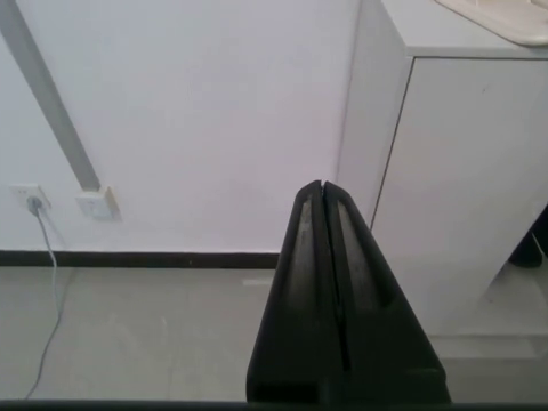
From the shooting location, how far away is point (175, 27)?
0.514 metres

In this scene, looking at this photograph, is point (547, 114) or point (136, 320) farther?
point (136, 320)

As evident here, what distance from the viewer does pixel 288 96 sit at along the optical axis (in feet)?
1.894

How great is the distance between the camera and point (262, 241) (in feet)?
2.672

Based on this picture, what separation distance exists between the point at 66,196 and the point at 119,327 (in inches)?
11.29

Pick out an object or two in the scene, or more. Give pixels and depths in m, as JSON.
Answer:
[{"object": "white cabinet", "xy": [476, 195], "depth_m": 0.403}]

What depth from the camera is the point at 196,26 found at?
1.682 feet

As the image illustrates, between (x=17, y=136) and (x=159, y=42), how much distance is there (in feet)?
1.015

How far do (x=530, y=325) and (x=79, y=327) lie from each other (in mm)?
898

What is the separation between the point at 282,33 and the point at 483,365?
74.4cm

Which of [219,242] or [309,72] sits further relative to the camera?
[219,242]

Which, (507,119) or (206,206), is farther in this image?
(206,206)

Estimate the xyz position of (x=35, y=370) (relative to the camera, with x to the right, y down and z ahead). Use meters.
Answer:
(-0.463, 0.321, 0.728)

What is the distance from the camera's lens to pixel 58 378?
2.357 feet

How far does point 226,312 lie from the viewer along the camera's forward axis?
2.637 feet

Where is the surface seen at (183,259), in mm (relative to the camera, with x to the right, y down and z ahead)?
(-206, 123, 846)

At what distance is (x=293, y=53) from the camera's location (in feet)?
1.750

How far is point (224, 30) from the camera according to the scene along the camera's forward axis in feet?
1.692
